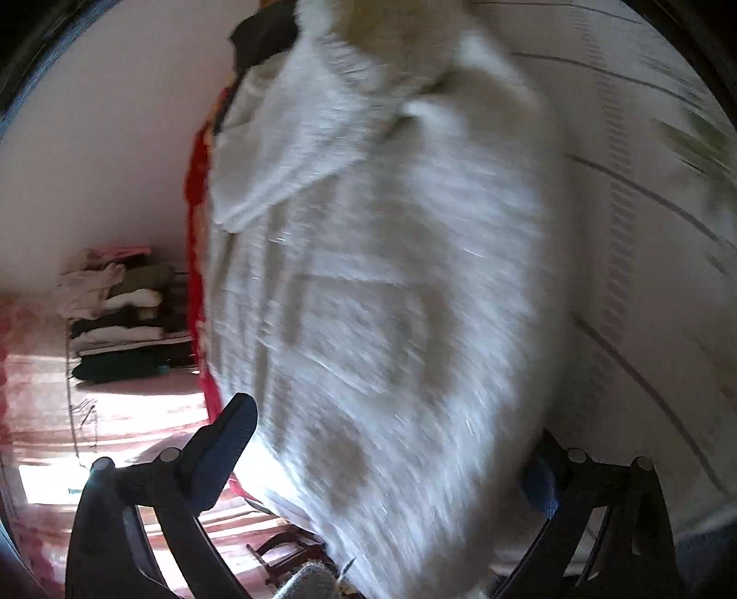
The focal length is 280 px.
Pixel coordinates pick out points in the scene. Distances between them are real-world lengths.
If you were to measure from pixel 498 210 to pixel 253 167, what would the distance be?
26.7cm

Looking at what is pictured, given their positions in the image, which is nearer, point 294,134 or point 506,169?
point 506,169

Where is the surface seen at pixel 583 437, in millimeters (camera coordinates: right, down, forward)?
(85, 50, 80)

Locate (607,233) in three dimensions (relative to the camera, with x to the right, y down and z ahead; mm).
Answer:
(88, -29, 74)

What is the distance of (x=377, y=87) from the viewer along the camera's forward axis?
111 millimetres

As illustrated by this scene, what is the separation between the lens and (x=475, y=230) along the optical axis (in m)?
0.111

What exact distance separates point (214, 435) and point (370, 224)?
136mm

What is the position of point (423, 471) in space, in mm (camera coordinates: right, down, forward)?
(25, 74, 116)

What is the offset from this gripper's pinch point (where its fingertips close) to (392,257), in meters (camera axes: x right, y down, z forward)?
(0.012, -0.064, 0.017)

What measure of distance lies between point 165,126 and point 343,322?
4.423ft

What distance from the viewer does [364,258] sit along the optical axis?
164 mm

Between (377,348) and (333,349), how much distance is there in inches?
1.60

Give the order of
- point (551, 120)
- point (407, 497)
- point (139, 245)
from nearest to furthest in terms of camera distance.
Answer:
1. point (551, 120)
2. point (407, 497)
3. point (139, 245)

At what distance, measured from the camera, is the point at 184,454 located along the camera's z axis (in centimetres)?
6.3

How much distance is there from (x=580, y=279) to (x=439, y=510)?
115 mm

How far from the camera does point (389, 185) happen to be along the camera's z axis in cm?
15.1

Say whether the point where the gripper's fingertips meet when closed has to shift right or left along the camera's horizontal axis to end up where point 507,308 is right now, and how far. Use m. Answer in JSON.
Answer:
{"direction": "right", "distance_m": 0.052}

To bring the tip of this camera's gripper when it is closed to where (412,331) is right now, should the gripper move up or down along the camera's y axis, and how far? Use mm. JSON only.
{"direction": "up", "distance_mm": 25}

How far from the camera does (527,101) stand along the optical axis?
0.281 ft

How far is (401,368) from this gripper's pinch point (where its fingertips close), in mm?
18

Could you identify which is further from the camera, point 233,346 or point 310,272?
point 233,346

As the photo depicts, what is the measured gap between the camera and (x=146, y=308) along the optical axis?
1205mm

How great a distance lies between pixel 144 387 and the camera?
1.124m

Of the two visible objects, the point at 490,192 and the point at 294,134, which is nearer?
the point at 490,192

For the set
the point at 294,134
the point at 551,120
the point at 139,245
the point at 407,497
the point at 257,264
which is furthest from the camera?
the point at 139,245

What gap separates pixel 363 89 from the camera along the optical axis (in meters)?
0.116

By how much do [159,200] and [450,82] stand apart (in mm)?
1638
